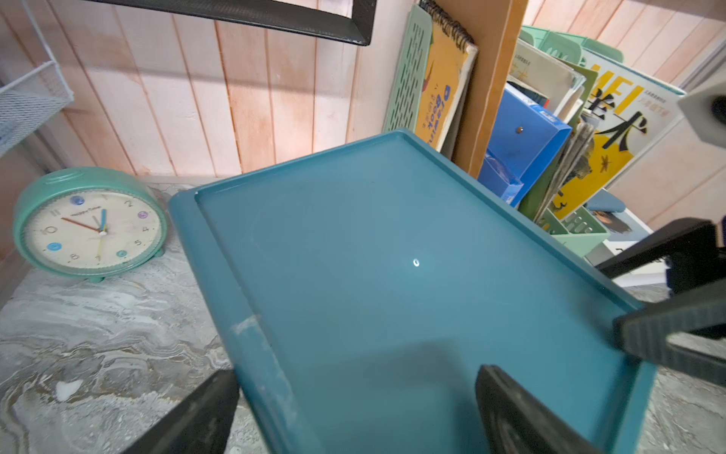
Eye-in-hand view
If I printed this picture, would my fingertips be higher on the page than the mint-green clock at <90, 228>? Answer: No.
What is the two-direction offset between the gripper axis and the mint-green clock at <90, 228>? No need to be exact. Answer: Left by 30 centimeters, down by 4 centimeters.
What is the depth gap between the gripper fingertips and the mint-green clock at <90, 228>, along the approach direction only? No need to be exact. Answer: 19 centimeters.
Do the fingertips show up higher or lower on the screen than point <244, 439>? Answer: Higher.
